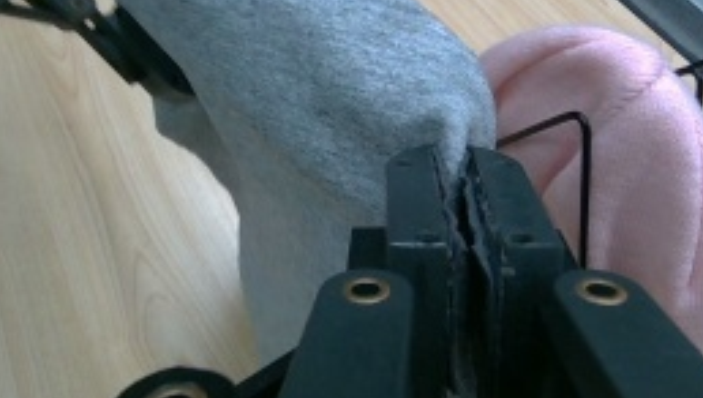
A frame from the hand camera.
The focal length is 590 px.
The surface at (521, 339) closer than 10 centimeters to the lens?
yes
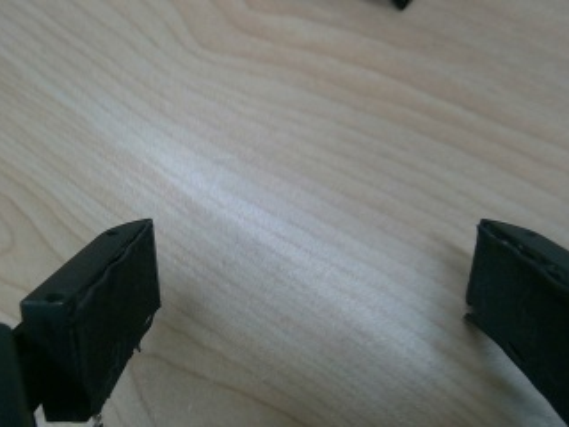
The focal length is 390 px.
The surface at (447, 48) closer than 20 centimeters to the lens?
yes
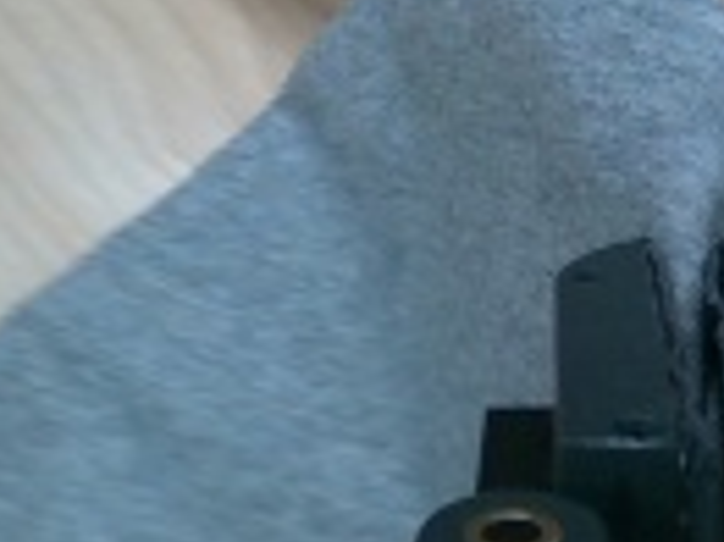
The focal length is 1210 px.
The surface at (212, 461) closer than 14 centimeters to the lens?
no
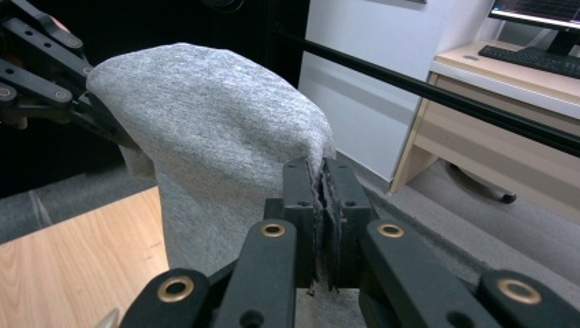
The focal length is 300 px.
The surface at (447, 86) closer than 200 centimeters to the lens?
yes
